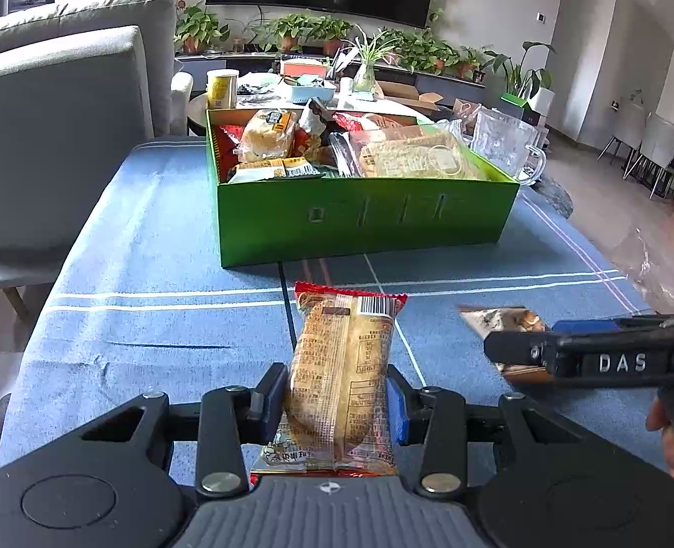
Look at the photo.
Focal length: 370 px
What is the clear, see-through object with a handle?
A glass mug
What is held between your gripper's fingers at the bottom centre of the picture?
A packaged snack
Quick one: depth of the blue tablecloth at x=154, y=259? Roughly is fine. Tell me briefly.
The camera is 0.3m from the blue tablecloth at x=154, y=259.
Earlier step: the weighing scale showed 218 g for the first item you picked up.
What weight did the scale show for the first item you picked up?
218 g
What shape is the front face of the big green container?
Rectangular
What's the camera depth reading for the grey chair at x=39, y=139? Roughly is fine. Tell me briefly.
Roughly 0.4m from the viewpoint.
